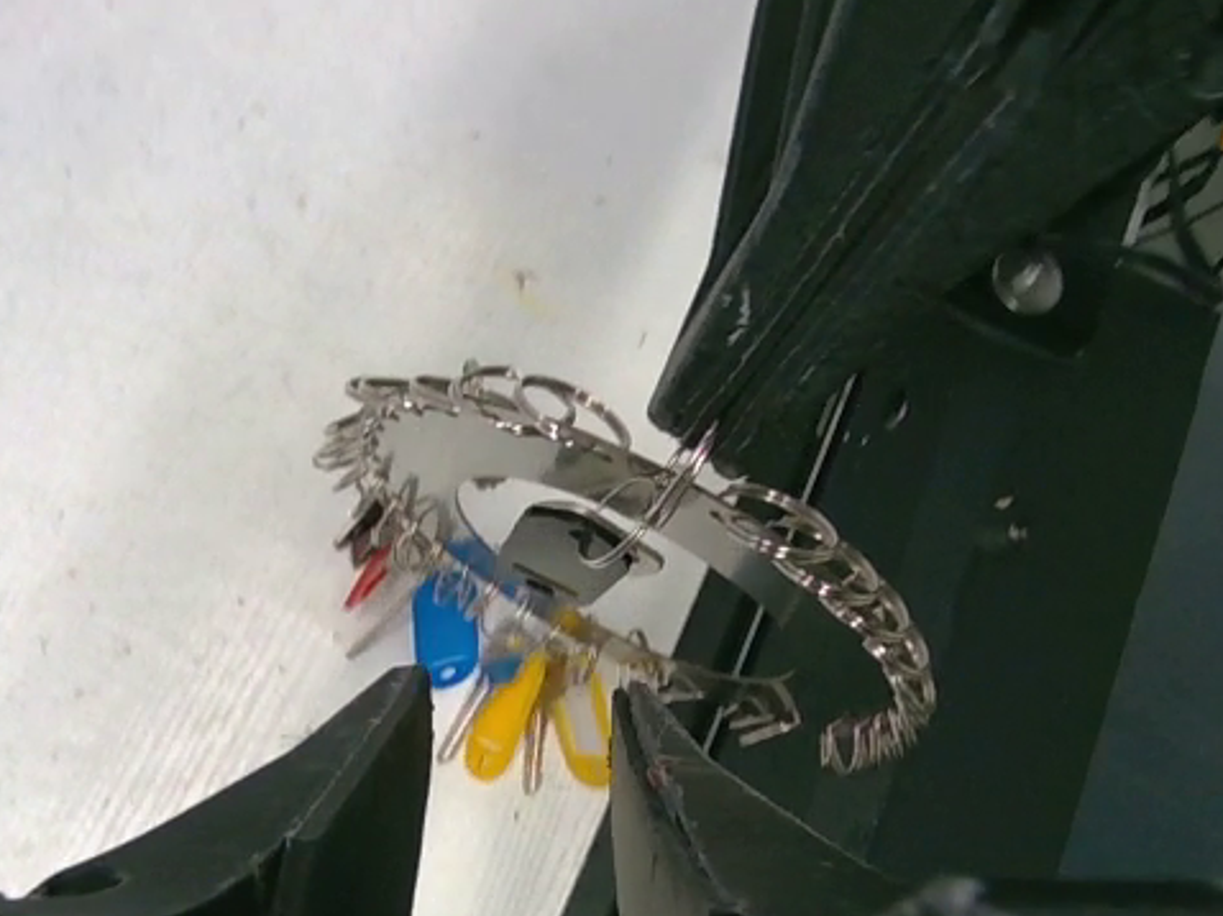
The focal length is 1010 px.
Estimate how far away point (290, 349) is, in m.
0.355
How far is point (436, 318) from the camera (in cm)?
36.6
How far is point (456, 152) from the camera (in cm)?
38.0
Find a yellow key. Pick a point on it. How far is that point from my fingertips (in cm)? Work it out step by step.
Where the fingertips would meet: pixel (516, 698), depth ≈ 14.9 cm
Yellow key: pixel (500, 725), depth ≈ 33.0 cm
Ahead = object depth − fingertip depth = 33.0 − 14.9 = 18.1 cm
Right of the fingertips ≈ -1.1 cm
Down from the fingertips ≈ 3.0 cm
Distance = √(ahead² + right² + down²) = √(18.1² + (-1.1)² + 3.0²) = 18.4 cm
